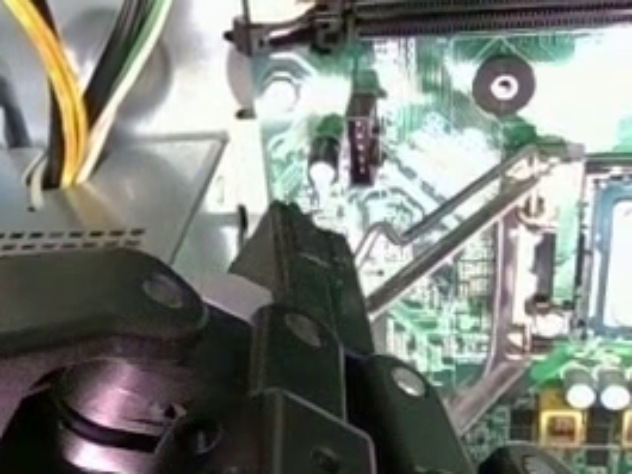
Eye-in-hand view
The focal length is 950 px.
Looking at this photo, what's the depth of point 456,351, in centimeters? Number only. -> 22
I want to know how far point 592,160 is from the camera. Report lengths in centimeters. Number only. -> 19
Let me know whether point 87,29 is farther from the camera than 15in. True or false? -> false
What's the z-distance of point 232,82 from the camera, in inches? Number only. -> 8
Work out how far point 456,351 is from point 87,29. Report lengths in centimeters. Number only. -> 11
